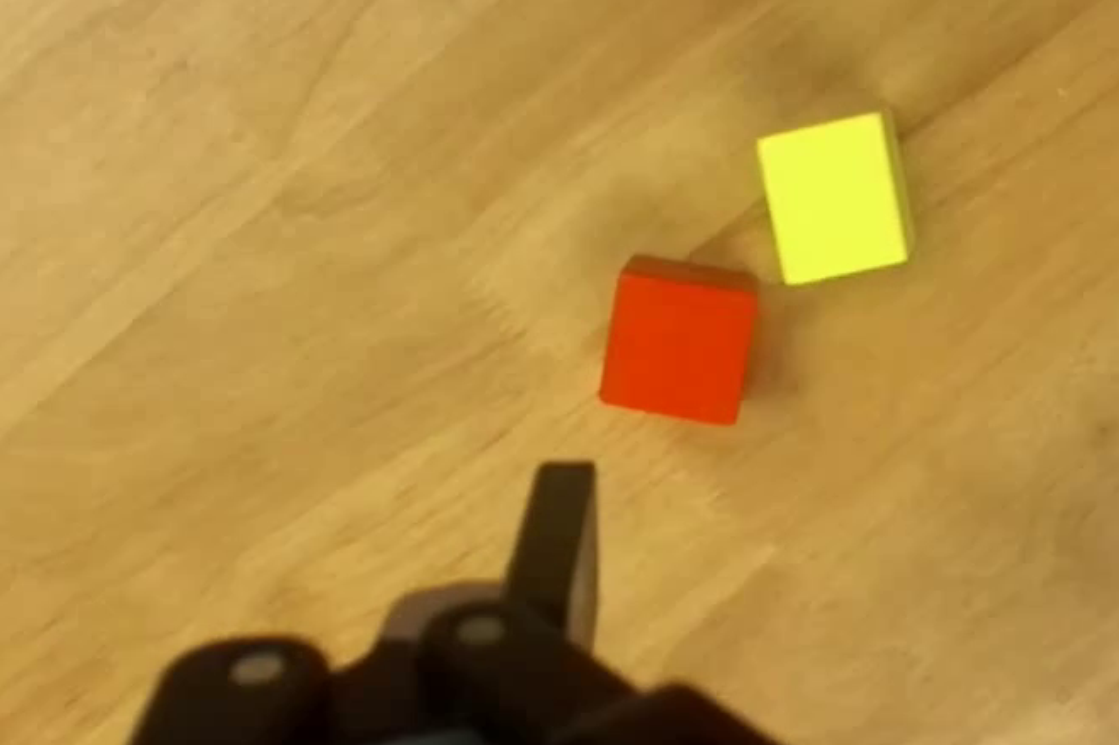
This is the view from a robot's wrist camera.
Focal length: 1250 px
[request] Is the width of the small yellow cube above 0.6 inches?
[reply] Yes
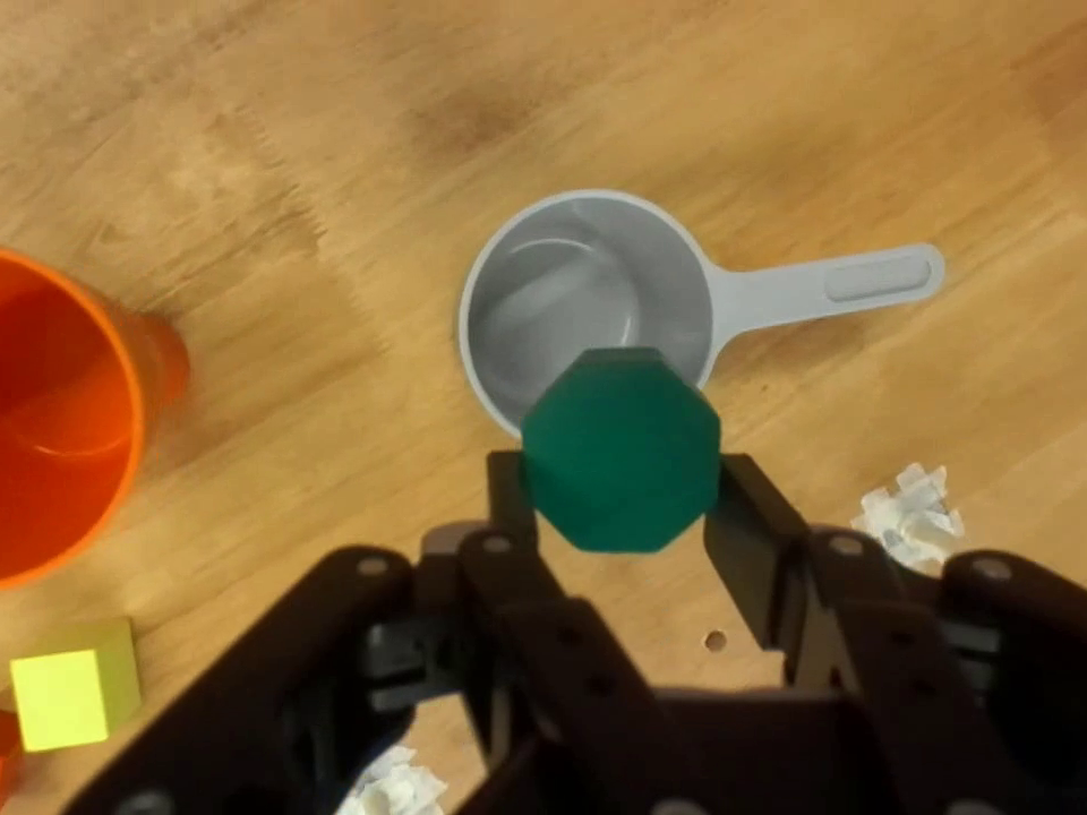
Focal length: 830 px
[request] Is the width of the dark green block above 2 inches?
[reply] No
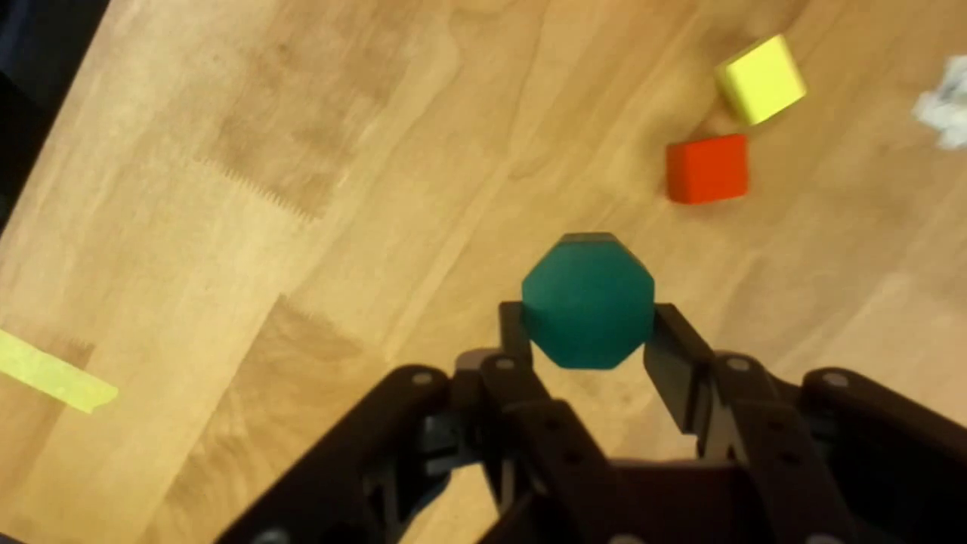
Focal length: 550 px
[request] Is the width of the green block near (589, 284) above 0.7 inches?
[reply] Yes
